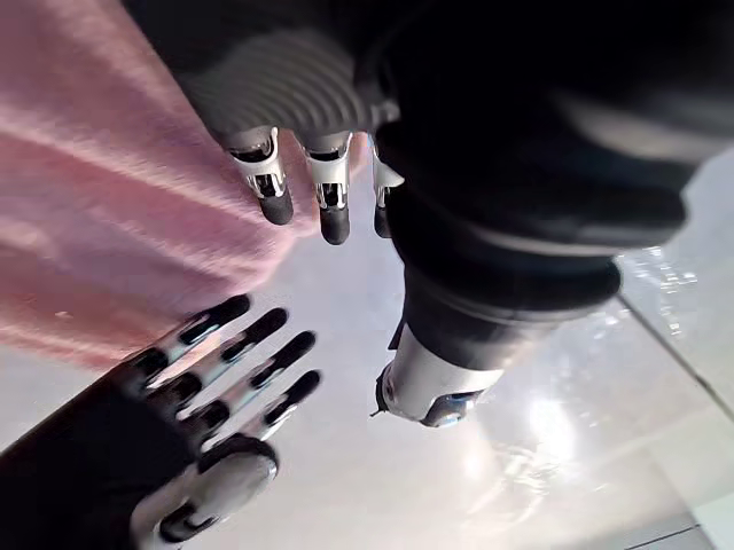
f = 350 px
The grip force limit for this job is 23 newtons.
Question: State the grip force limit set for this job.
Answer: The grip force limit is 23 newtons.

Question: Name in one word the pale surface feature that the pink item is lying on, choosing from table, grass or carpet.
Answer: Table

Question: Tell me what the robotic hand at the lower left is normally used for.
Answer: It is normally used for grasping and handling objects.

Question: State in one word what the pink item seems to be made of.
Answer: Fabric

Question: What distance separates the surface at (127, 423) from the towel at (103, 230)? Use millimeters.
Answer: 107 mm

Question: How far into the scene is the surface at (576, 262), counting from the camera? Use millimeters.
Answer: 60 mm

